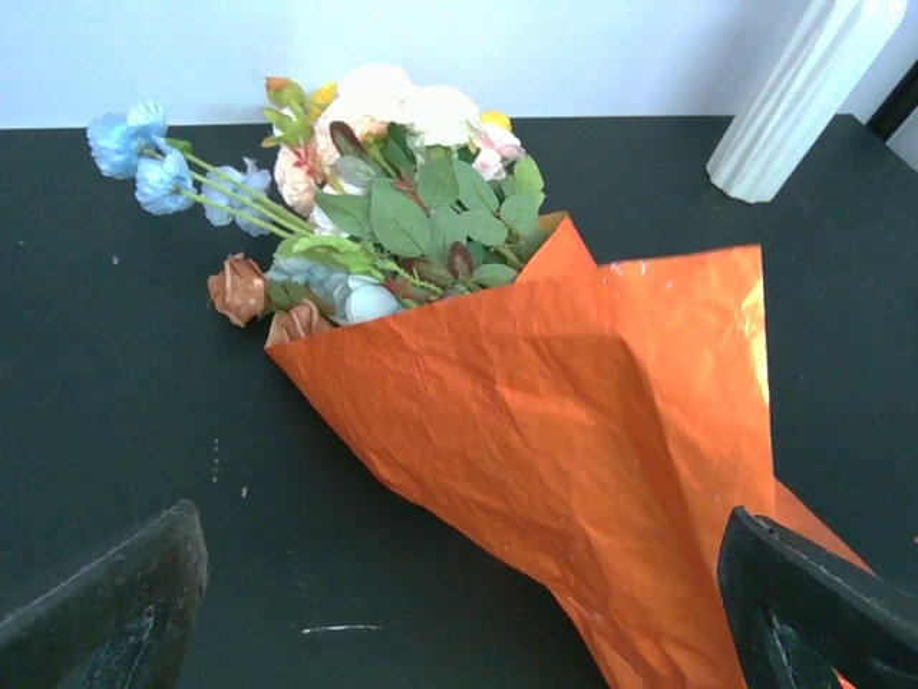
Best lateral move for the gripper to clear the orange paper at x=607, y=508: left.
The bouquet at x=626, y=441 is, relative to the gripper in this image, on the right.
